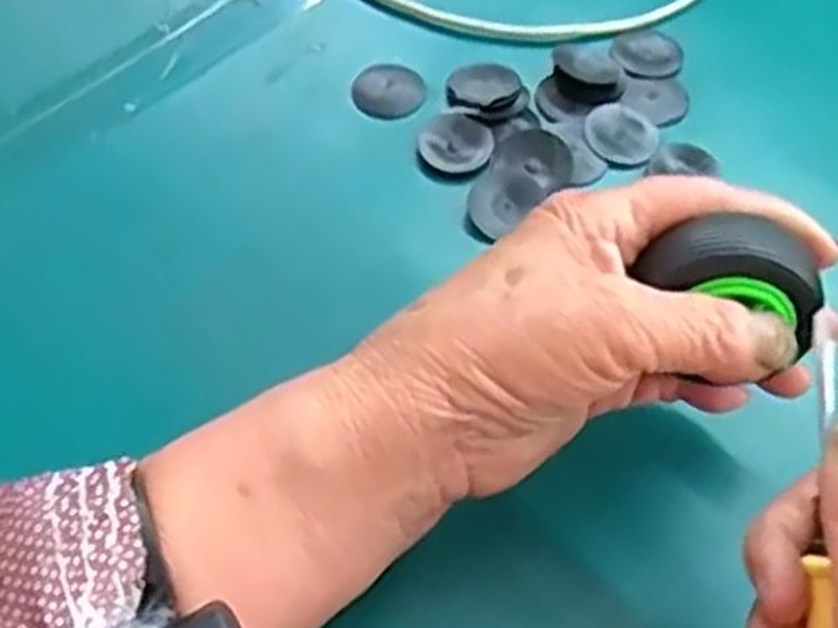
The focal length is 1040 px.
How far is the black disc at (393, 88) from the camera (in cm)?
40.4
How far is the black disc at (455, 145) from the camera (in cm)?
38.3
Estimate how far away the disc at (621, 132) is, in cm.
38.9
